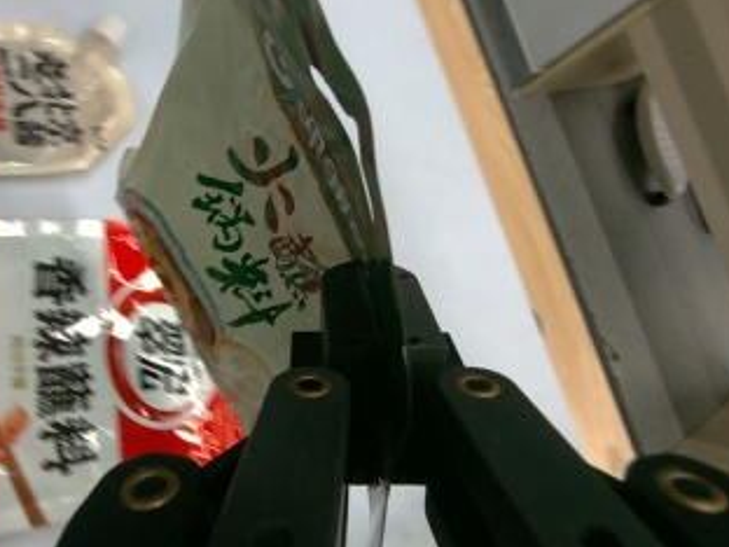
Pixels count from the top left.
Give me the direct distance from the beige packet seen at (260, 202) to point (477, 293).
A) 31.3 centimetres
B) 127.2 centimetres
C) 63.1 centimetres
A
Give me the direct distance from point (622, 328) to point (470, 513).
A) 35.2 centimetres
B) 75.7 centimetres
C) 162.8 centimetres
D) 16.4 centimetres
C
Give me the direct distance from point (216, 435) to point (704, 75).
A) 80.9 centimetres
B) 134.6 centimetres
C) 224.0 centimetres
B
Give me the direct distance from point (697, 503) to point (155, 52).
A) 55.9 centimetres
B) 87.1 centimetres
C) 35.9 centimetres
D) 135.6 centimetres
C
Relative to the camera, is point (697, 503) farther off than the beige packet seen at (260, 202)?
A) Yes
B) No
B
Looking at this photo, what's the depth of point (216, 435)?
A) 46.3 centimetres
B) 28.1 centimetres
B
